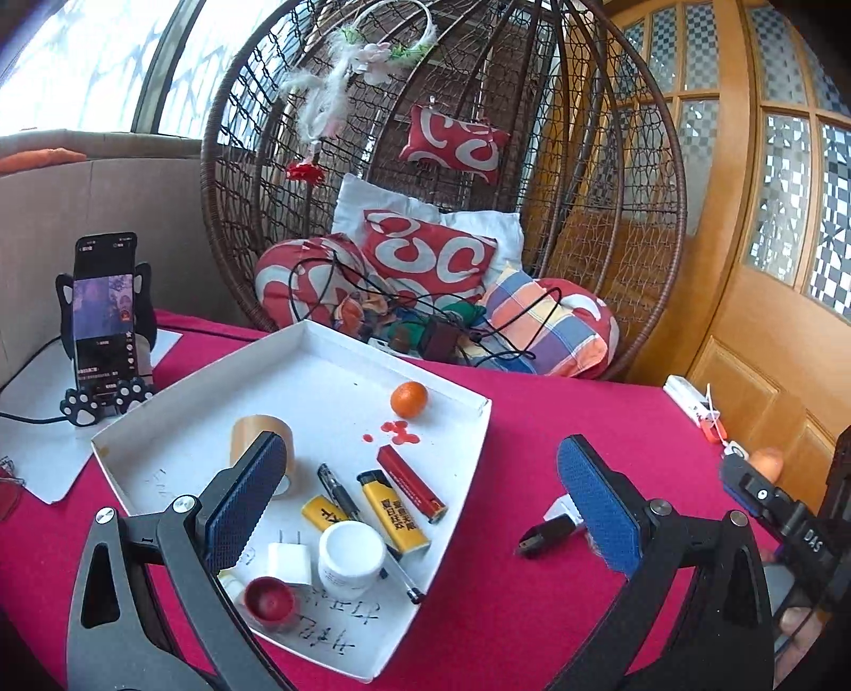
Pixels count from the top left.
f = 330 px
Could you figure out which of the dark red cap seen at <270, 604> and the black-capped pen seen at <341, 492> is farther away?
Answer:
The black-capped pen
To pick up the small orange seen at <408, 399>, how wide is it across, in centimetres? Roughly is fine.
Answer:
4 cm
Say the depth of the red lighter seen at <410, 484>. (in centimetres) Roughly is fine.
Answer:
25 cm
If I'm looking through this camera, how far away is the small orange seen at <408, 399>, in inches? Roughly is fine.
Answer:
13 in
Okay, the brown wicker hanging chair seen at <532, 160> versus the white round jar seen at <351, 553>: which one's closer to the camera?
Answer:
The white round jar
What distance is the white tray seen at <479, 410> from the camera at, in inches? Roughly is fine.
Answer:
14 in
